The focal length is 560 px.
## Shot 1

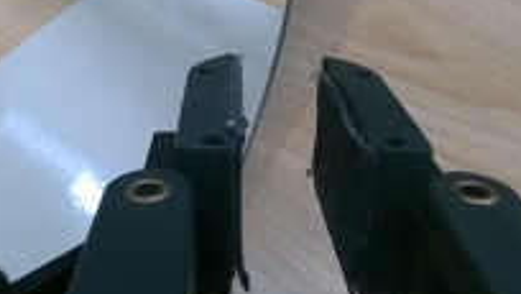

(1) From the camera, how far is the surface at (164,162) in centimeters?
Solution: 8.3
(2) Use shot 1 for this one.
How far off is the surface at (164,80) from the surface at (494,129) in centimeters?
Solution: 11.1
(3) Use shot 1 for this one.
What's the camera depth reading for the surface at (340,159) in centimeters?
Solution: 9.0
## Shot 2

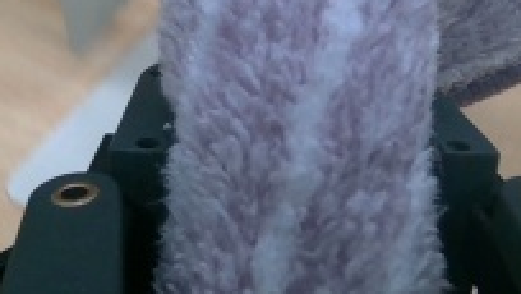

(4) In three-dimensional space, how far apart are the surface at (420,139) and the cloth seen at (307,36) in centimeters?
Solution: 2.0
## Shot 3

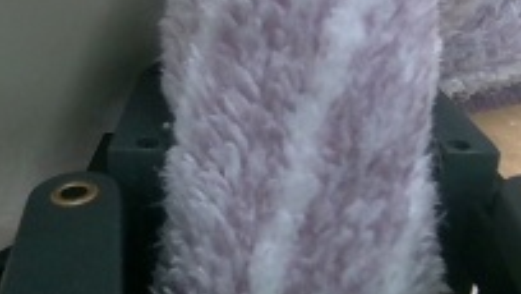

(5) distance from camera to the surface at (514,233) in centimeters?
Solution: 6.8
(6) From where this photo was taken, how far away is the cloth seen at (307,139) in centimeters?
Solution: 6.7
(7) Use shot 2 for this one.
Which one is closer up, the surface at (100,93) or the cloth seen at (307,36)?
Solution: cloth seen at (307,36)
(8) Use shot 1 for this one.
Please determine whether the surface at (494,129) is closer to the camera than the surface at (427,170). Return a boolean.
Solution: false
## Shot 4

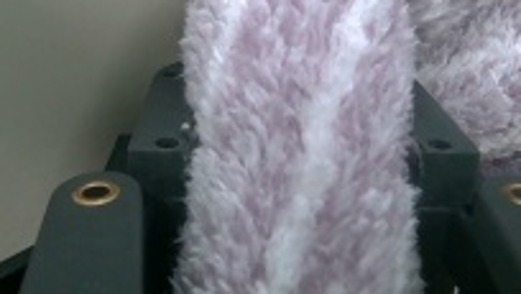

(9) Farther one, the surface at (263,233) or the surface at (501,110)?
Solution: surface at (501,110)
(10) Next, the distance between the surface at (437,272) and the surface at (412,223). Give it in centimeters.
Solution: 1.1
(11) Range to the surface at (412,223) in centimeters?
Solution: 7.3
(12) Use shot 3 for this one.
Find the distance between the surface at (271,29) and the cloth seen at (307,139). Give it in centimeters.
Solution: 1.4
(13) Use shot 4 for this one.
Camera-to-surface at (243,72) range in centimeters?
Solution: 7.1
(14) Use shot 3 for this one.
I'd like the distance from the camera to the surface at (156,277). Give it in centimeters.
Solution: 7.4
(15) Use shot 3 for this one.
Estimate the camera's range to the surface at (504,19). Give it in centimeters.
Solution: 9.8
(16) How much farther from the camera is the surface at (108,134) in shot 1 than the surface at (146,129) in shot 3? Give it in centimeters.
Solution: 7.4
